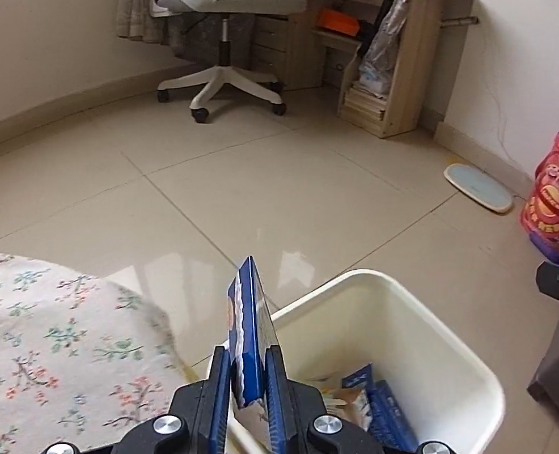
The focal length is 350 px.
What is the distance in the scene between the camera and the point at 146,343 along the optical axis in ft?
0.888

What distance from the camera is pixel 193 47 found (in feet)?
4.718

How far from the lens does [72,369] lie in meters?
0.236

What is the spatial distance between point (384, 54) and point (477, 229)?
0.691m

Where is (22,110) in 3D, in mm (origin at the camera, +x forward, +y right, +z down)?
(1150, -1078, -549)

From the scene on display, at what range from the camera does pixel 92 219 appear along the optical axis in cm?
79.1

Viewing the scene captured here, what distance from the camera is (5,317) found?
0.257 meters

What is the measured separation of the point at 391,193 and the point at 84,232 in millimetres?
848

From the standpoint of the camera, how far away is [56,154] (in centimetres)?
104.0

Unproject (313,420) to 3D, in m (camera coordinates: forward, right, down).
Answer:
(0.074, 0.009, 0.045)

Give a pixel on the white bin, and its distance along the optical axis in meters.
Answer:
(476, 380), 0.280 meters

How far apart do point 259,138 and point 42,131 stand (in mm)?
919

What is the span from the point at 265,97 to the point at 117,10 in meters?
0.739

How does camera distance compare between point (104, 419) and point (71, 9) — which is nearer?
point (104, 419)

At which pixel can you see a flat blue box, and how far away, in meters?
(250, 333), 0.114 meters

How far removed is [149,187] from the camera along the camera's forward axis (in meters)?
0.908

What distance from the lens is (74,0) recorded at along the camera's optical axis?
3.426 ft

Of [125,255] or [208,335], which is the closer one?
[208,335]

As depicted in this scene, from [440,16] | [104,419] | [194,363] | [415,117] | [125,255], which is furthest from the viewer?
[415,117]
